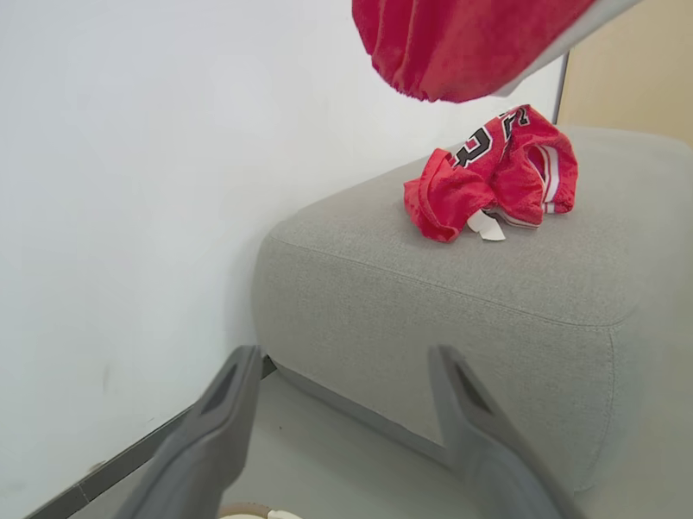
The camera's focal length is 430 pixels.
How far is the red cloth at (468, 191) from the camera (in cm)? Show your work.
Real size ≈ 21.7 cm
Edges: (411, 218), (570, 146)
Size in pixels = √((570 - 411)² + (218 - 146)²) = 175 px
Depth = focal length × real size / size in pixels = 430 × 21.7 / 175 = 53.3 cm
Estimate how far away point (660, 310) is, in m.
0.467
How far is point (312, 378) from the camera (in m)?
0.664
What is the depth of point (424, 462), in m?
0.645
